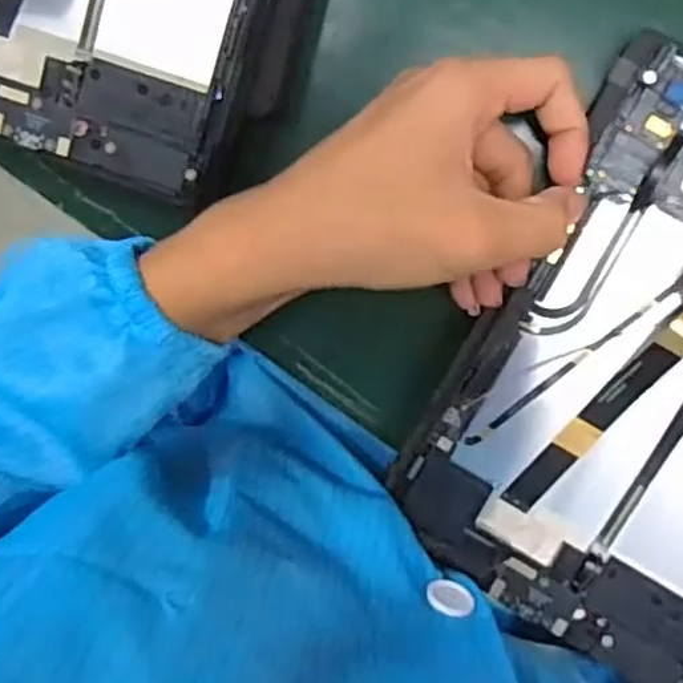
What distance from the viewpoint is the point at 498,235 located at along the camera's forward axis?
27.4 centimetres

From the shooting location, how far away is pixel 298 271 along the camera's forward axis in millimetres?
288

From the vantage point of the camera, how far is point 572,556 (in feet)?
1.120

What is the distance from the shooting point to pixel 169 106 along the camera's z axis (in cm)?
30.9

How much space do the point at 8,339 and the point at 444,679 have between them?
197mm

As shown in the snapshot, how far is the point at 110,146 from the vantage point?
318 millimetres

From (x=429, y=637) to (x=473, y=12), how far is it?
0.267 meters

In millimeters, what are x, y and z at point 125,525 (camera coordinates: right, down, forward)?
(-65, 54, 243)

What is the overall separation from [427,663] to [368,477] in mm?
97

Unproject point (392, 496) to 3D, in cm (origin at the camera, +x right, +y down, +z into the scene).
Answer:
(2.4, 6.5, 34.4)

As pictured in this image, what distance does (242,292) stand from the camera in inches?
11.49

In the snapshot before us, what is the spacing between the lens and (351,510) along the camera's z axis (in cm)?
32.7

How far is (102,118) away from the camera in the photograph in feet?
1.049

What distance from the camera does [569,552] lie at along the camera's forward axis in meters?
0.342

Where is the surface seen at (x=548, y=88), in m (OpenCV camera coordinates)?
(0.081, -0.101, 0.286)
